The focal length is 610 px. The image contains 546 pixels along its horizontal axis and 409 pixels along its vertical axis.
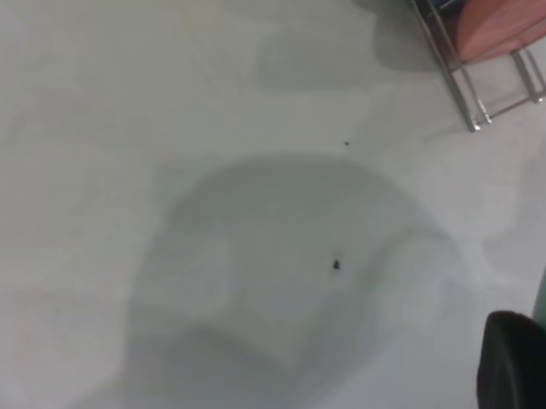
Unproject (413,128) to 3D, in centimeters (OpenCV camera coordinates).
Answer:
(7.8, -4.2, 33.8)

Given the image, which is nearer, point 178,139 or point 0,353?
point 0,353

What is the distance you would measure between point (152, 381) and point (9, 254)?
0.213ft

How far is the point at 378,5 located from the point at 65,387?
258 millimetres

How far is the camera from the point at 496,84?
1.292ft

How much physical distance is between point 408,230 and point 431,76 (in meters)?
0.103

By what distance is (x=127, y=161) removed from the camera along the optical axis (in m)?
0.237

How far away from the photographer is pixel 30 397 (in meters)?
0.197

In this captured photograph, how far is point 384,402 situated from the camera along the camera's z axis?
277mm

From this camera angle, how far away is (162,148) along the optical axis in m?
0.247

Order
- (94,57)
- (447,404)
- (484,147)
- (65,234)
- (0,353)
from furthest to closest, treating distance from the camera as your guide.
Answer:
(484,147) > (447,404) > (94,57) > (65,234) > (0,353)

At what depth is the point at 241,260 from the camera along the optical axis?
10.00 inches

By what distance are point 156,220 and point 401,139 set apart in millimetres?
152

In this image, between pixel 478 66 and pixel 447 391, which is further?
pixel 478 66

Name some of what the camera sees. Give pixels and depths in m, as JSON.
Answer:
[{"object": "pink plate", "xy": [521, 9], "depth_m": 0.305}]

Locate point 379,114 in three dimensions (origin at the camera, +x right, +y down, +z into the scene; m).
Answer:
(0.056, -0.048, 0.326)

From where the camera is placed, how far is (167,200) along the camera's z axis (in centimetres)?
24.2

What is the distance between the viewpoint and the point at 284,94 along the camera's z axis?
291mm
